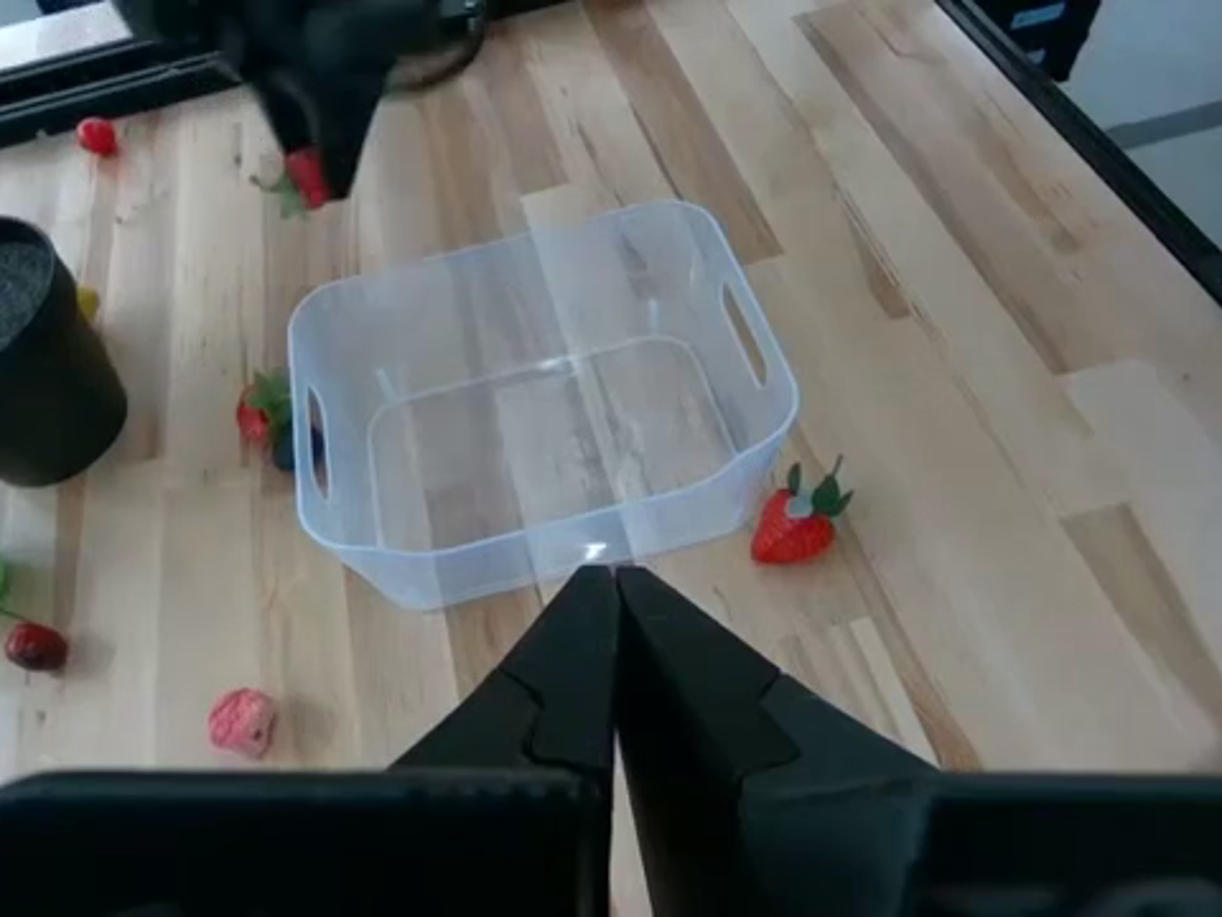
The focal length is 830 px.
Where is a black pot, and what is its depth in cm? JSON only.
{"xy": [26, 419], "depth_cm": 38.5}
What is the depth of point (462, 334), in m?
0.448
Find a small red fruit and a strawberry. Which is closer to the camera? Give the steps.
Small red fruit: at (95, 131), depth ≈ 56.9 cm
Strawberry: at (795, 518), depth ≈ 34.8 cm
Compare the depths: 34.8 < 56.9
Answer: strawberry
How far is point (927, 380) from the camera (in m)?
0.395
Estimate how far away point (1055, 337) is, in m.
0.398
